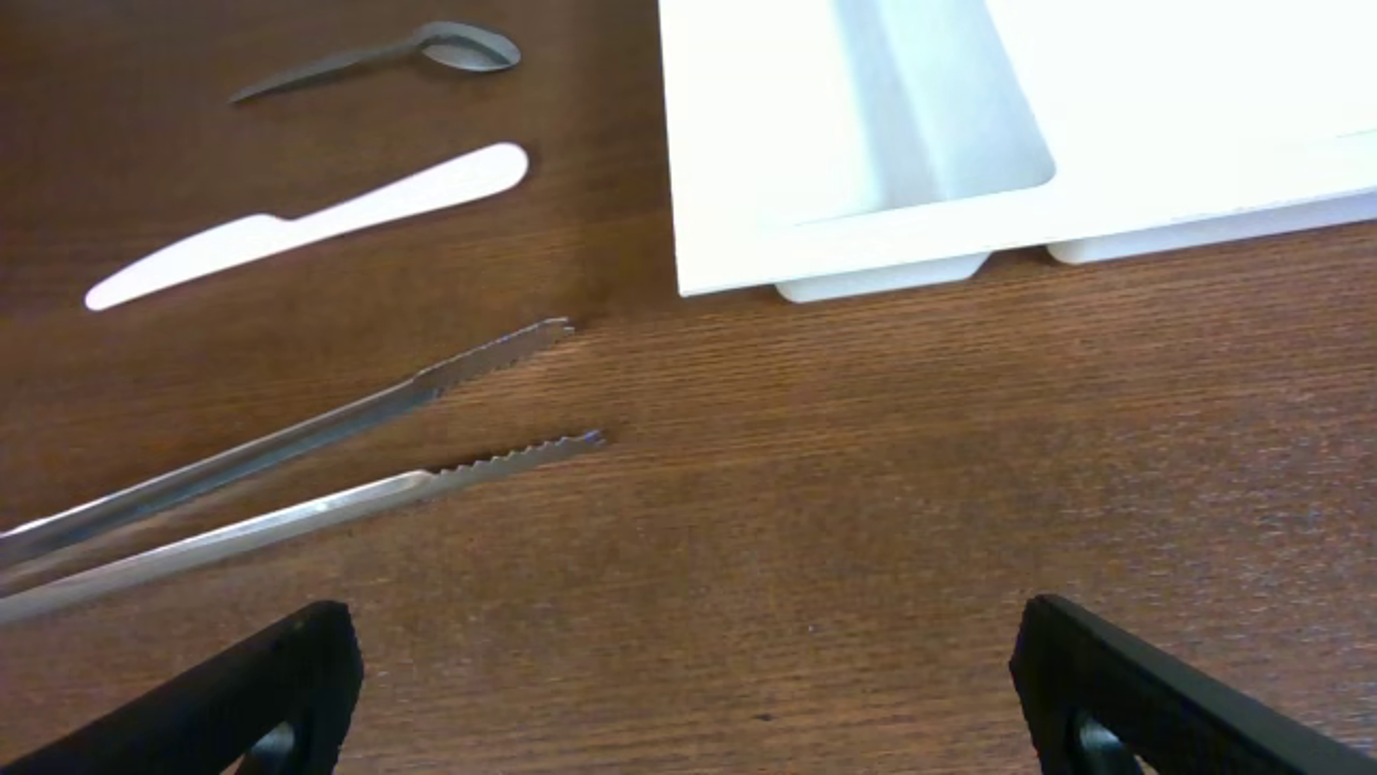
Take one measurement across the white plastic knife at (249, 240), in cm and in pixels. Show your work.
Real size ≈ 17.5 cm
Edge pixels: (93, 287), (528, 159)
Size in the image = √((528 − 93)² + (287 − 159)²) = 453 px
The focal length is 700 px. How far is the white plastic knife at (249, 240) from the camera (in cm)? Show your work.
Depth = focal length × real size ÷ size in the image = 700 × 17.5 ÷ 453 = 27.0 cm
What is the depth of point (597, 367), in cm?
21.2
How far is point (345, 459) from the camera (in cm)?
21.2
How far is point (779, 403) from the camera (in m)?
0.20
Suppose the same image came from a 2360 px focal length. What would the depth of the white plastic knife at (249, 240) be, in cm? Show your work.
Depth = focal length × real size ÷ size in the image = 2360 × 17.5 ÷ 453 = 91.2 cm
